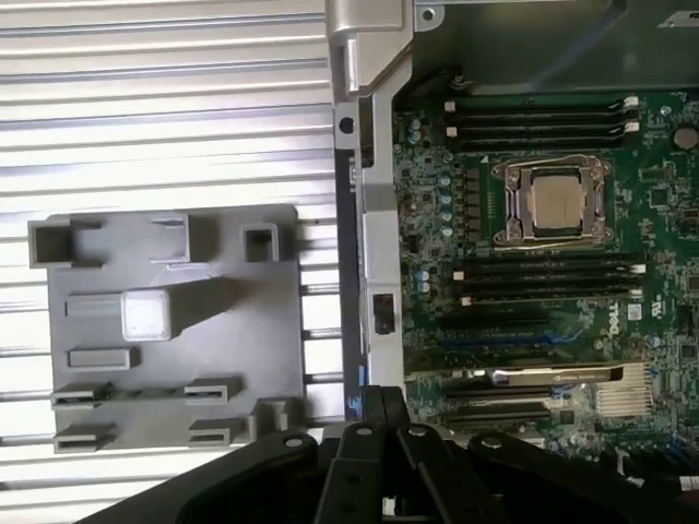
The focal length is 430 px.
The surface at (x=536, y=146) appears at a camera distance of 36 cm.
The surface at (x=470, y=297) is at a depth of 34 cm.
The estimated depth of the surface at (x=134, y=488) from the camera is 38 cm.
